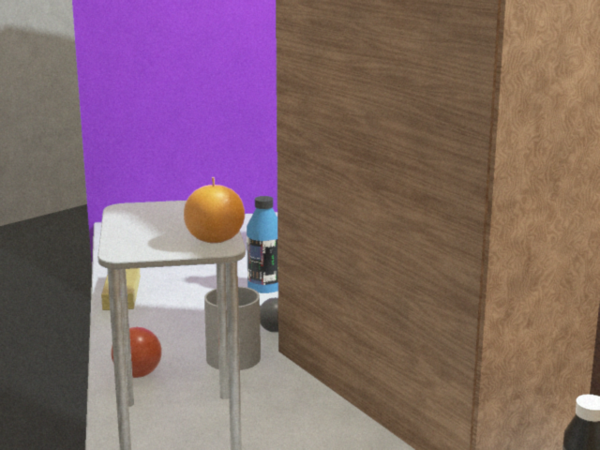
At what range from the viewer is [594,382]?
5.530 feet

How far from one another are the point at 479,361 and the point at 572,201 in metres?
0.193

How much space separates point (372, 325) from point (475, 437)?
0.190 metres

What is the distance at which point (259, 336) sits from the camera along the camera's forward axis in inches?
51.86

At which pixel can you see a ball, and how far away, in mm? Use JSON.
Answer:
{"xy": [143, 352], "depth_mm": 1252}

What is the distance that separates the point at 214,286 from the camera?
1.586 metres

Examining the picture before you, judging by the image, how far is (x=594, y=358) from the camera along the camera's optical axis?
1.680 m

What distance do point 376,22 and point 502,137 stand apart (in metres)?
0.209

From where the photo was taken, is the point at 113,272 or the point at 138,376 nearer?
the point at 113,272

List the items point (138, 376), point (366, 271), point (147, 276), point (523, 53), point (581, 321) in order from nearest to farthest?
point (523, 53) → point (581, 321) → point (366, 271) → point (138, 376) → point (147, 276)

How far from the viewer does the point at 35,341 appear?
340.0 cm

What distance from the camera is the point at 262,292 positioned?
61.30 inches

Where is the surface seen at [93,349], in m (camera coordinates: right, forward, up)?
(-0.292, 1.366, -0.176)

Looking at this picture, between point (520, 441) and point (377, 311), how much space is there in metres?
0.216

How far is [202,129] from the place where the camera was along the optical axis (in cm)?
187.6

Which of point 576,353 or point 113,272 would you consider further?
point 576,353

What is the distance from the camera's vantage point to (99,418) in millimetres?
1184

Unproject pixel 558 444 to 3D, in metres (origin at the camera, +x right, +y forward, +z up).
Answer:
(0.296, 1.107, -0.252)
